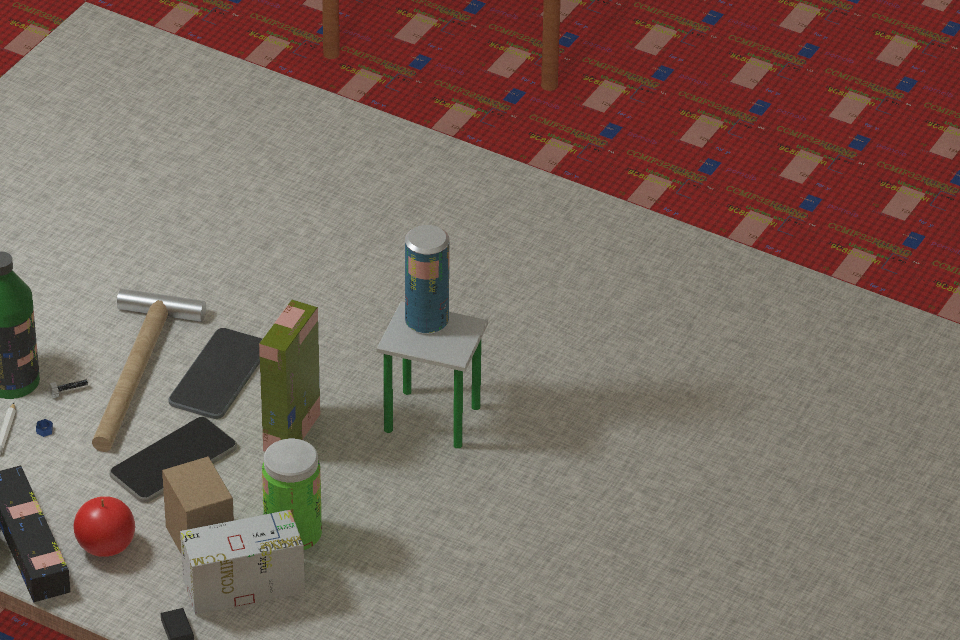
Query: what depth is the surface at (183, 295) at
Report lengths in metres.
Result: It's roughly 4.66 meters from the lens.
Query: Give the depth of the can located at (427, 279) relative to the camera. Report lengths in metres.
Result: Looks like 4.33 meters.
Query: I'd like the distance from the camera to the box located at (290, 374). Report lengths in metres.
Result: 4.35 meters from the camera.
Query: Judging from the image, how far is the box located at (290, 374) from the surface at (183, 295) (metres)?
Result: About 0.36 meters apart.
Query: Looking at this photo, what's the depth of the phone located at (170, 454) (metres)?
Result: 4.42 meters, roughly.
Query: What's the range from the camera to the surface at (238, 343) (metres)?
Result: Somewhere near 4.58 meters.
